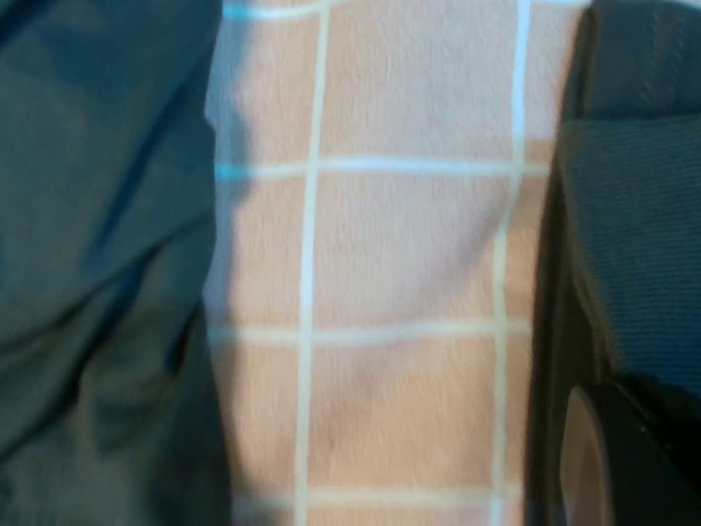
### Can you tell if the point at [347, 145] is more than 10 centimetres away from the camera?
yes

### Tell me the distance from the viewpoint to the point at [117, 83].
13.6 centimetres

### At what distance from the camera does the point at [186, 244] appear?
14.2 centimetres

### Where along the depth axis is the point at [218, 52], counting from the camera?
15.0 centimetres

### For the point at [481, 318] and the point at [623, 475], whose distance to the camera is larger?
the point at [481, 318]

### What's the depth to the point at [682, 78]?
14.2 centimetres

